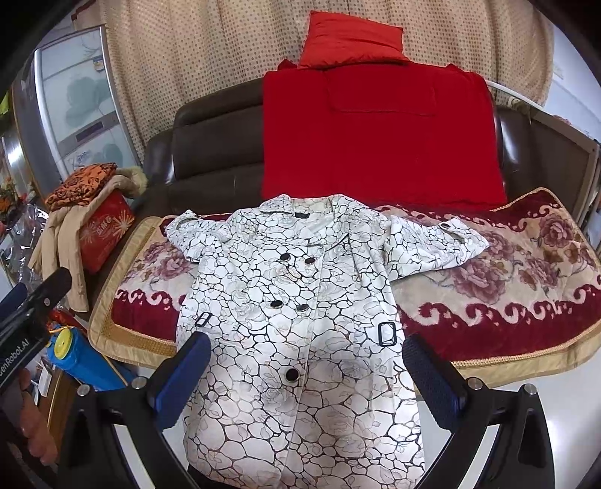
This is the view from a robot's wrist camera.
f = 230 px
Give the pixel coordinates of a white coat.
column 297, row 301
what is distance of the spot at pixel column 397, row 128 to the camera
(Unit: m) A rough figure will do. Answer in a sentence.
The estimated depth of the spot at pixel column 397, row 128 from the camera is 0.63 meters.
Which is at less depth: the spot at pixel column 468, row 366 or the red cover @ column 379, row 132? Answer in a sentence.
Comparing how far the spot at pixel column 468, row 366 and the red cover @ column 379, row 132 are from the camera, the nearer is the spot at pixel column 468, row 366.
